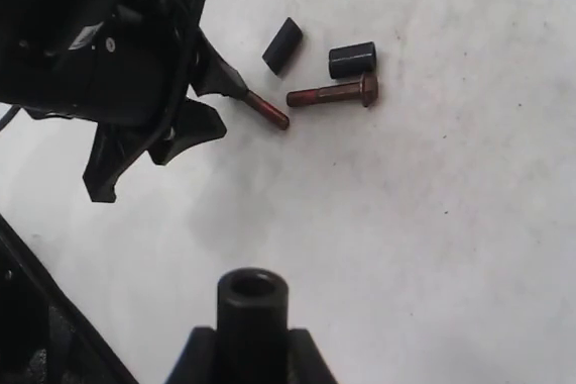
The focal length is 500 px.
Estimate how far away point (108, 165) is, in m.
0.306
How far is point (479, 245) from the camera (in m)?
0.275
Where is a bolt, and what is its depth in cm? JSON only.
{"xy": [364, 89], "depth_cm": 31.8}
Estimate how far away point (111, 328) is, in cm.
41.2
